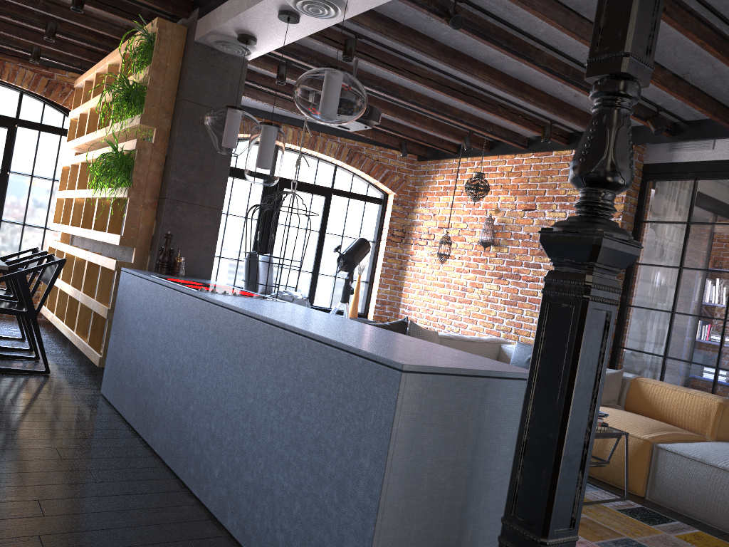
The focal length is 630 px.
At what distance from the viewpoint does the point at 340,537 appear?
183 cm

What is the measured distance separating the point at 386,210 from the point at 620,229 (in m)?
6.44

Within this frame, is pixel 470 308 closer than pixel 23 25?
No

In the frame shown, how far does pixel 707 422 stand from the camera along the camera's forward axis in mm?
4348

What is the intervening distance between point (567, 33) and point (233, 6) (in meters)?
1.95

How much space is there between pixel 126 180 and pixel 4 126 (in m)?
3.18

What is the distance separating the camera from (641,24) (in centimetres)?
165

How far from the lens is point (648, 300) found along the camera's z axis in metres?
5.42

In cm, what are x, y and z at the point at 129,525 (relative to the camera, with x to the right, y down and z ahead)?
(-87, 92, 233)

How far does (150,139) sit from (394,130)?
9.98 feet

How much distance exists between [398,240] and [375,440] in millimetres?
6205

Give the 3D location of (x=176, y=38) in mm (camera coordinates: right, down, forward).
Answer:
(-1280, -1633, 4307)

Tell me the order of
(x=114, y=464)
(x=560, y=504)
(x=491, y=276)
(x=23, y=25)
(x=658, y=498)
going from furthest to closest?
(x=491, y=276) > (x=23, y=25) > (x=658, y=498) > (x=114, y=464) > (x=560, y=504)

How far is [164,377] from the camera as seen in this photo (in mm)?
3184

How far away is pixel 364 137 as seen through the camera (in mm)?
7639

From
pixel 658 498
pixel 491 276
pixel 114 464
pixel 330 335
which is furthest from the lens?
pixel 491 276

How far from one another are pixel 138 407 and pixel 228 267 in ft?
137

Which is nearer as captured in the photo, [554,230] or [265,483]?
[554,230]

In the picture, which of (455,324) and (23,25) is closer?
(23,25)

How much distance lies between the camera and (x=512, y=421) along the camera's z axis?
6.51 ft

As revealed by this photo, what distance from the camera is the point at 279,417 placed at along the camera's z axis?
2203mm

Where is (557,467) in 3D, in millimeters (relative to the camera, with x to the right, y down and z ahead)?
(493, 484, 1610)

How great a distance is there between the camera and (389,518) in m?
1.73
